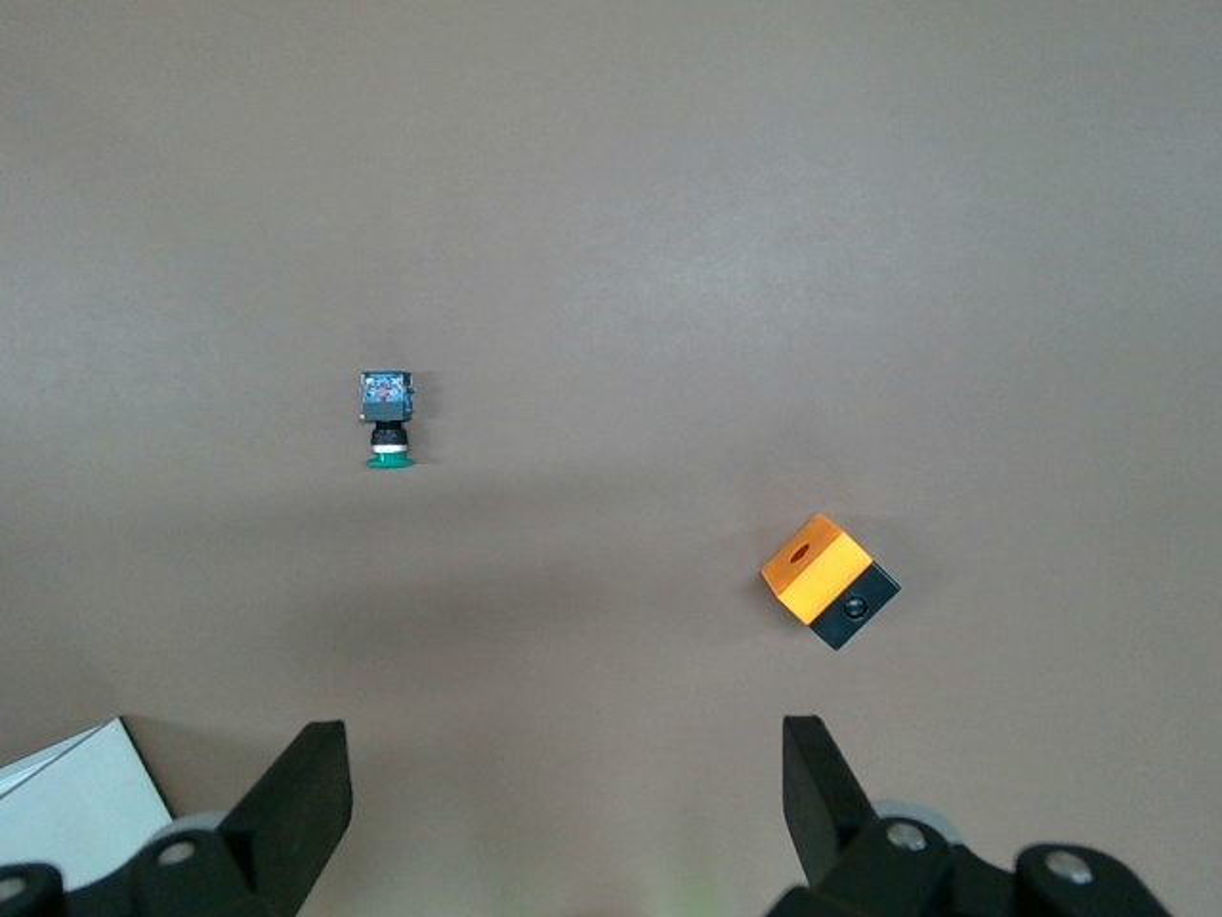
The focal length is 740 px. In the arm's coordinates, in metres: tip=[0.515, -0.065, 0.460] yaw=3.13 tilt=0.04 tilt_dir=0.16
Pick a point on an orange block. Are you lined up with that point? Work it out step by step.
Orange block: at (827, 577)
Going straight down, the gripper lands at: (616, 465)
Gap right in the picture ≈ 0.161 m
Gap up in the picture ≈ -0.078 m
Picture right, in the arm's axes = (cos(yaw), sin(yaw)) = (cos(3.13), sin(3.13)) = (-1.000, 0.012)
Picture up, in the arm's axes = (-sin(yaw), cos(yaw)) = (-0.012, -1.000)
Move = gap right × picture right + gap up × picture up = 0.161 × (-1.000, 0.012) + (-0.078) × (-0.012, -1.000) = (-0.160, 0.080) m
New position = tip + move = (0.515, -0.065) + (-0.160, 0.080) = (0.355, 0.015) m
Distance to move = √((-0.160)² + 0.080²) = 0.179 m
Lined up (within 0.02 m)? 0.179 ≥ 0.02, so no
